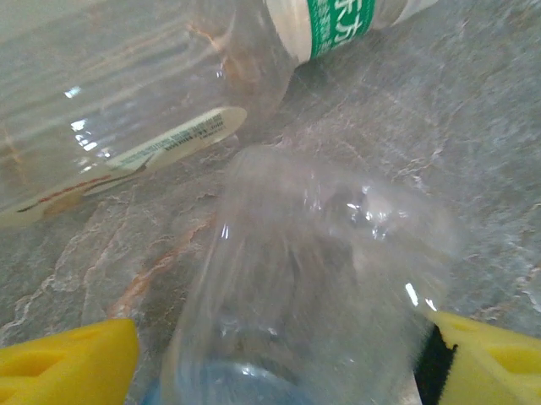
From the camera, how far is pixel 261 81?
123 mm

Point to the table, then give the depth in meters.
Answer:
(490, 169), 0.127 meters

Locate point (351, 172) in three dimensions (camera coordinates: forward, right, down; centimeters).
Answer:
(12.5, 3.2, -1.2)

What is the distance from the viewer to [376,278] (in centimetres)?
12.1

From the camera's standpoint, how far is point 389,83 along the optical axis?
0.126 meters

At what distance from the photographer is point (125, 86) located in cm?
12.3

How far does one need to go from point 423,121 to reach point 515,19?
5.4cm

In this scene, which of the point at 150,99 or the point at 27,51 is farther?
the point at 27,51

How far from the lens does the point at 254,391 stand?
0.119 metres

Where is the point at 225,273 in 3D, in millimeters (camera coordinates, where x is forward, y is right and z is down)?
(124, -15, 26)

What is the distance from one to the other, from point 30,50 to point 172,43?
5.3 cm

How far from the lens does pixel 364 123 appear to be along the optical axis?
12.6 centimetres

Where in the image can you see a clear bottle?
(396,9)

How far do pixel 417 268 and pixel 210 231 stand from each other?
79 mm

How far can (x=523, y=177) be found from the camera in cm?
12.8

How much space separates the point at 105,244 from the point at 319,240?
7.9 centimetres

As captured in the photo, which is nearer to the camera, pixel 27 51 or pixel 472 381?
pixel 472 381

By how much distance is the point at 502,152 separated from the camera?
0.128m
